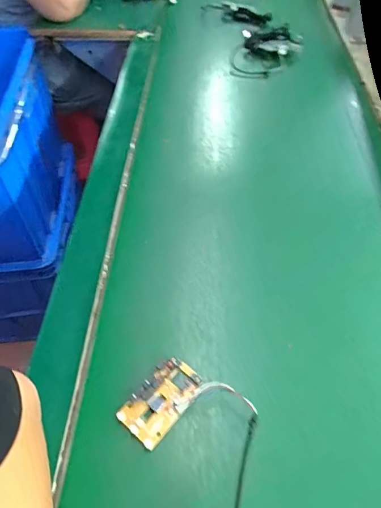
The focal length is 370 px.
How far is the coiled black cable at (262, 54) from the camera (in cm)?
77.9
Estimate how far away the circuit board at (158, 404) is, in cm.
34.9
